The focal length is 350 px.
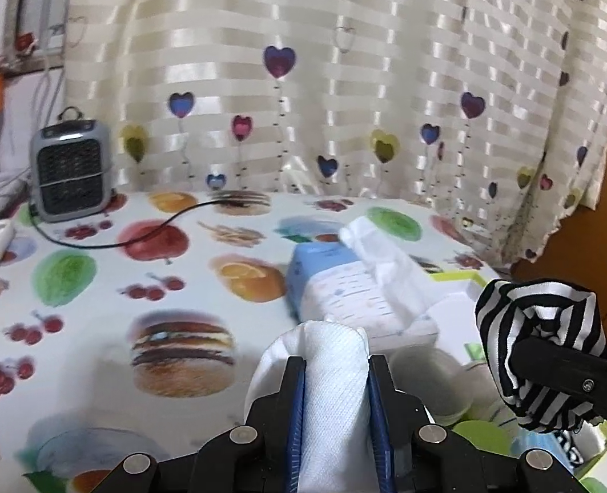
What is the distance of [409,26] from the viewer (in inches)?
22.51

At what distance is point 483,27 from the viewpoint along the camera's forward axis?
1.986ft

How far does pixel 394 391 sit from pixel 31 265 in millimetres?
430

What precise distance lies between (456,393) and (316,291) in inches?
5.56

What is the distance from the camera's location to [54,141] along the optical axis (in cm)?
35.3

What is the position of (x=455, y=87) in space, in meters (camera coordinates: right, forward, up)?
(0.336, 0.694, 0.371)

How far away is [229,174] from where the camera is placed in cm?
64.4

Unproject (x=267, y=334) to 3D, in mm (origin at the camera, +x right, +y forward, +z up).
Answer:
(-34, 320, -81)

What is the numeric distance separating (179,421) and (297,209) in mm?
378

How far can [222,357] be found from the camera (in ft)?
0.942

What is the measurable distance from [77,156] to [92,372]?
0.287 meters

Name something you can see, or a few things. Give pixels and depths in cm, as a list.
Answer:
- white sock [334,391]: 9.7 cm
- food-print tablecloth [106,288]: 33.0 cm

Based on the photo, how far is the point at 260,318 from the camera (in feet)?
1.102

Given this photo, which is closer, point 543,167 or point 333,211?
point 333,211

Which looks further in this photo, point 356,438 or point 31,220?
point 31,220

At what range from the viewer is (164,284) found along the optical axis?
353 millimetres

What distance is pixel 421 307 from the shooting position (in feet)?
0.824

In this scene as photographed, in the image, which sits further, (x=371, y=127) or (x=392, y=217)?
(x=371, y=127)
